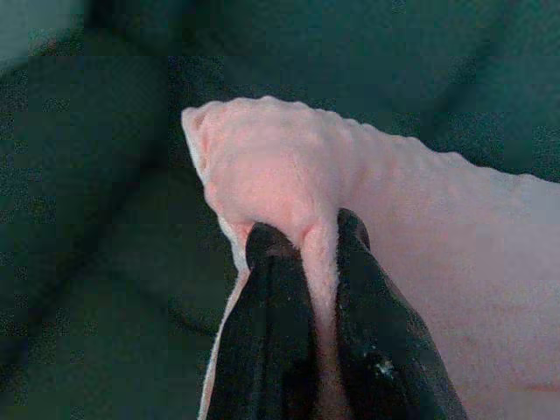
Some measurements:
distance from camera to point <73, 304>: 385 millimetres.
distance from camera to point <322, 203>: 80 millimetres.
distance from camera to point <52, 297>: 361 millimetres.
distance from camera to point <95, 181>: 406 millimetres.
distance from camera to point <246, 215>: 91 millimetres.
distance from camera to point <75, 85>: 418 millimetres.
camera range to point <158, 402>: 366 millimetres.
